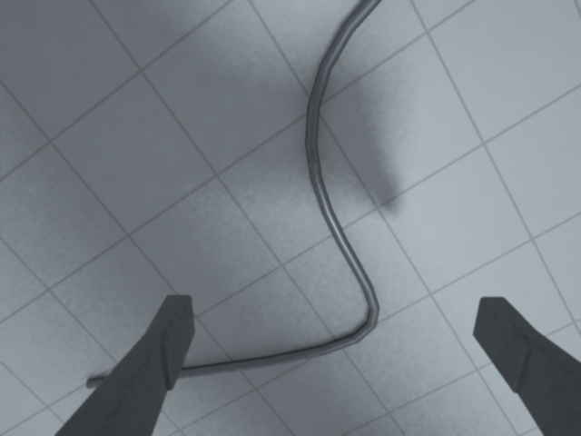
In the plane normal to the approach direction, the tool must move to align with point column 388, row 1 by 28 millimeters to the right and 102 millimeters up.
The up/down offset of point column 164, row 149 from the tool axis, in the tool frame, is 38 millimeters up.
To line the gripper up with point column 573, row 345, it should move 144 millimeters to the right and 69 millimeters down.
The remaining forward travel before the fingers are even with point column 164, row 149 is 80 millimeters.
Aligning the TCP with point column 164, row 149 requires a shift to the left.
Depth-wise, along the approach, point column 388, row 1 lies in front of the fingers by 83 millimeters.
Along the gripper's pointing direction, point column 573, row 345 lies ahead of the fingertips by 71 millimeters.
